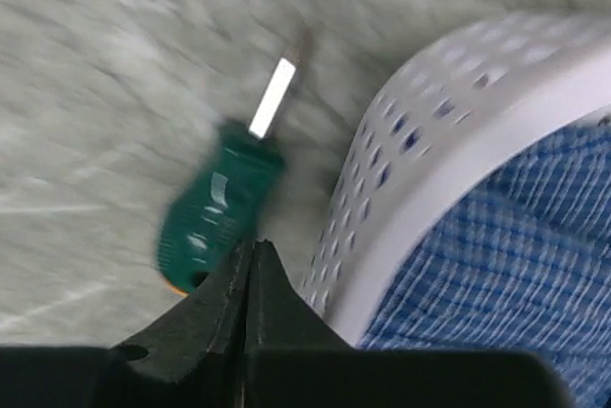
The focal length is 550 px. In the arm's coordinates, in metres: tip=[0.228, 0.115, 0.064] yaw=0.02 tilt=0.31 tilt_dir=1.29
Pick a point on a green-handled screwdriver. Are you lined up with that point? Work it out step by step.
Green-handled screwdriver: pixel (213, 215)
Going straight down, the gripper lands at: (246, 190)
Error right in the picture ≈ -0.011 m
Error up in the picture ≈ -0.007 m
Picture right, in the arm's axes = (cos(yaw), sin(yaw)) = (cos(0.02), sin(0.02)) = (1.000, 0.020)
Picture up, in the arm's axes = (-sin(yaw), cos(yaw)) = (-0.020, 1.000)
Move = error right * picture right + error up * picture up = -0.011 * (1.000, 0.020) + (-0.007) * (-0.020, 1.000) = (-0.011, -0.007) m
Goal = tip + move = (0.228, 0.115) + (-0.011, -0.007) = (0.217, 0.108) m
Length of the move = sqrt((-0.011)^2 + (-0.007)^2) = 0.013 m
Lined up (within 0.02 m)? 0.013 < 0.02, so yes
